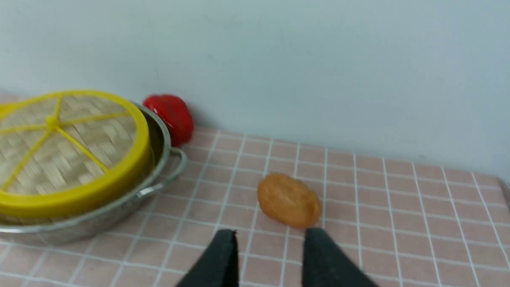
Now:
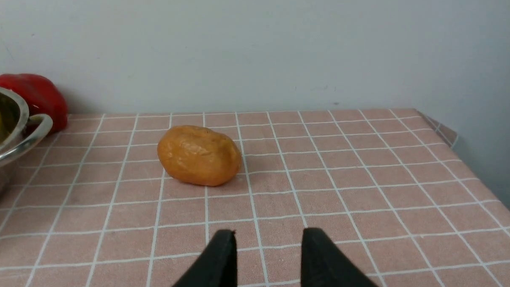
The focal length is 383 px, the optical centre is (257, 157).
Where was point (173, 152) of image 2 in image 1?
[269, 197]
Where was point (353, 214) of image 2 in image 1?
[404, 283]
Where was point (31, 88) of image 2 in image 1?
[170, 110]
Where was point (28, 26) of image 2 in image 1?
[174, 58]
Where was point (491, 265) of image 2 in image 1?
out of view
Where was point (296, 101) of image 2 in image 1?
[383, 148]
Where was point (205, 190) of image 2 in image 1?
[287, 228]
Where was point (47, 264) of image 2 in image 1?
[170, 269]
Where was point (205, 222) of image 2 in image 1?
[283, 260]
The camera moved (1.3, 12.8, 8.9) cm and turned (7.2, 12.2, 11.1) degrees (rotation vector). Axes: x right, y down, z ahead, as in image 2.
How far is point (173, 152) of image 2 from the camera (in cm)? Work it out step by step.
In image 1: (269, 197)
Lens distortion: small
Corrected for the turn = (269, 197) rotated by (-7.2, -12.2, -11.1) degrees = (199, 252)
Disparity in y = 252 - 152 = 100 px
Pixels from centre = 252 - 157 = 95 px
Depth = (focal length * move down - pixels from centre * move ahead) / disparity = (383 * 12.8 - 95 * 8.9) / 100 = (4902.4 - 845.5) / 100 = 4056.9 / 100 = 40.6 cm
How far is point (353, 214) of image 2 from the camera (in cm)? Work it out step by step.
In image 1: (404, 283)
Lens distortion: small
Corrected for the turn = (404, 283) rotated by (-7.2, -12.2, -11.1) degrees = (346, 306)
Disparity in y = 306 - 214 = 92 px
Pixels from centre = 306 - 157 = 149 px
Depth = (focal length * move down - pixels from centre * move ahead) / disparity = (383 * 12.8 - 149 * 8.9) / 92 = (4902.4 - 1326.1) / 92 = 3576.3 / 92 = 38.9 cm
